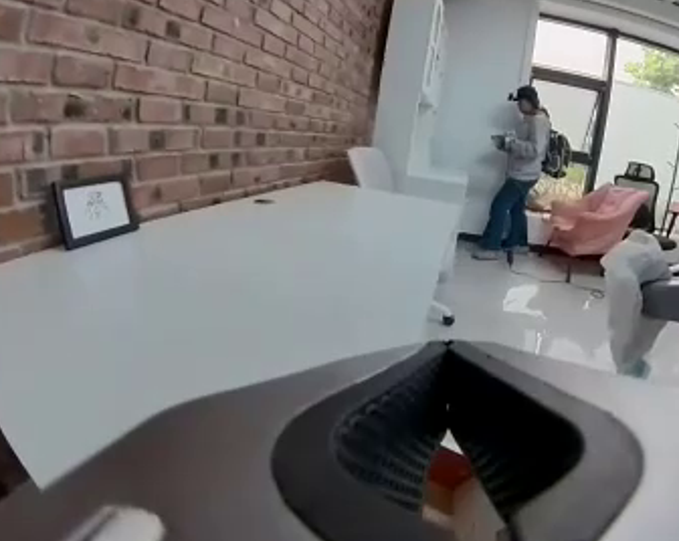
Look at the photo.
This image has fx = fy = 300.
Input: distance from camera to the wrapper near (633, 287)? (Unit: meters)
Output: 0.13 meters
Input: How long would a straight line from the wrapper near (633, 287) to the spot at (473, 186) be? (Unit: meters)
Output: 2.97 meters
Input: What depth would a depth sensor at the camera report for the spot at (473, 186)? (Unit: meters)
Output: 2.74 meters
